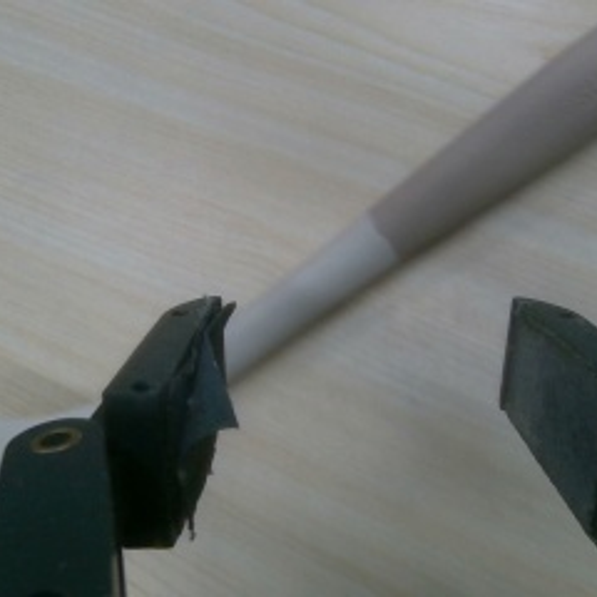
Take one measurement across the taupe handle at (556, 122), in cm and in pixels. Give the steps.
Real size: about 2.3 cm
Opposite edges: (526, 82), (575, 148)
Apparent size = sqrt((575 - 526)^2 + (148 - 82)^2) = 82 px
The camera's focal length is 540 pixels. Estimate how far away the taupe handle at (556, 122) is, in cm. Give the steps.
Distance from the camera = focal length * real size / apparent size = 540 * 2.3 / 82 = 15.1 cm
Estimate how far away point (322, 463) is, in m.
0.137
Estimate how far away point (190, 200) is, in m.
0.159
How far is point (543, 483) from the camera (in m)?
0.130
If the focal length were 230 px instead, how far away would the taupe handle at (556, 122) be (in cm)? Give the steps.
Distance from the camera = focal length * real size / apparent size = 230 * 2.3 / 82 = 6.5 cm
